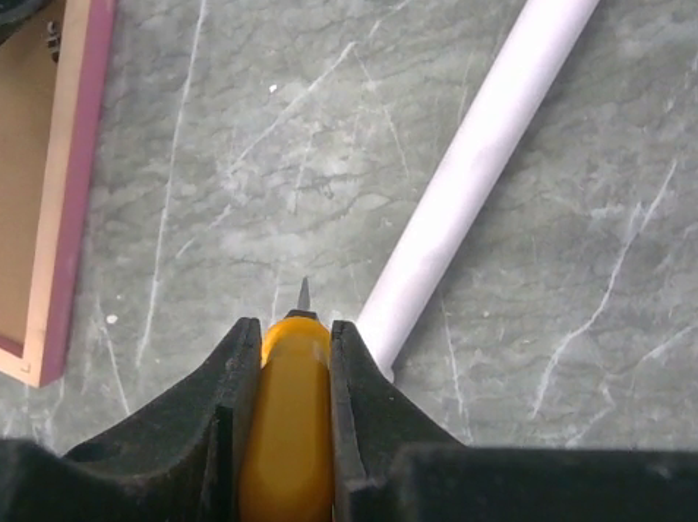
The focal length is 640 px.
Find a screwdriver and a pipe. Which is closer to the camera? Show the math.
Screwdriver: pixel (287, 455), depth ≈ 9.9 cm
Pipe: pixel (378, 323), depth ≈ 29.5 cm
Depths: 9.9 < 29.5
Closer: screwdriver
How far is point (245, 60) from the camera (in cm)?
32.2
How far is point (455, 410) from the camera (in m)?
0.317
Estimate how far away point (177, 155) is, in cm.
34.5
